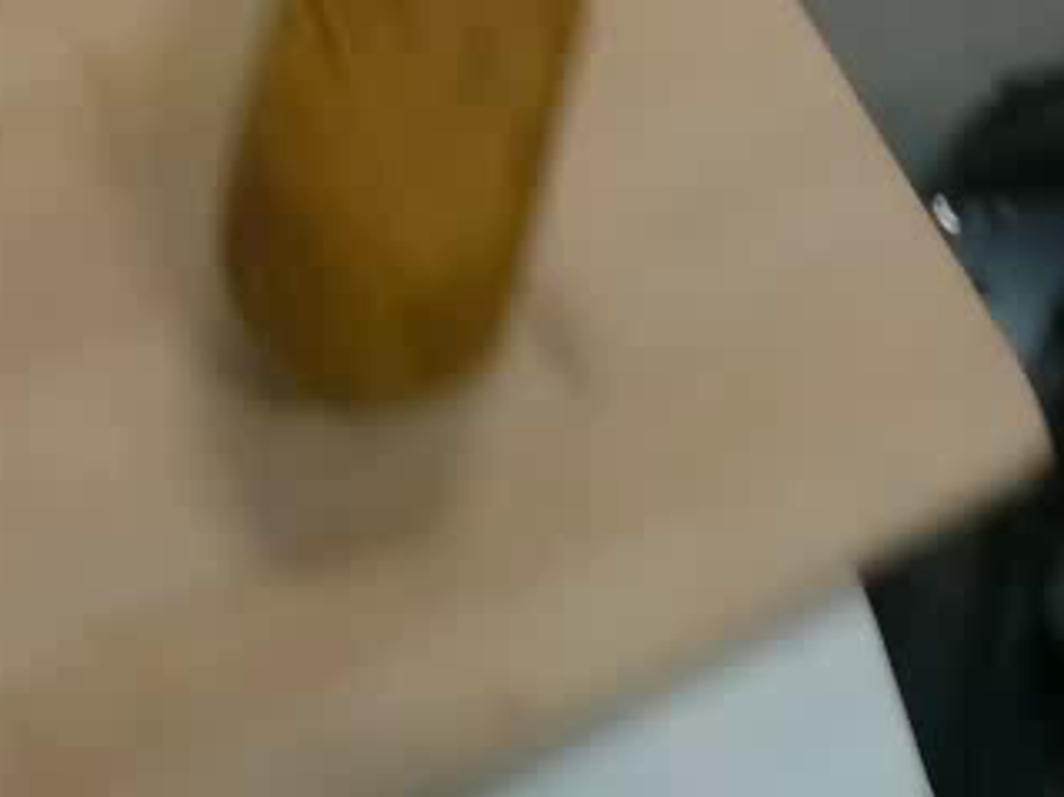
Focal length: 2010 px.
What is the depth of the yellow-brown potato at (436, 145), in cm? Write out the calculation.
Actual size ~ 4.4 cm
Edges: (251, 102), (540, 170)
Size in the image = sqrt((540 - 251)**2 + (170 - 102)**2) = 297 px
Depth = focal length * actual size / size in the image = 2010 * 4.4 / 297 = 29.8 cm
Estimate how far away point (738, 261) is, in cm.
36.2
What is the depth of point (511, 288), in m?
0.310
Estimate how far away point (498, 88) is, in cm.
30.5
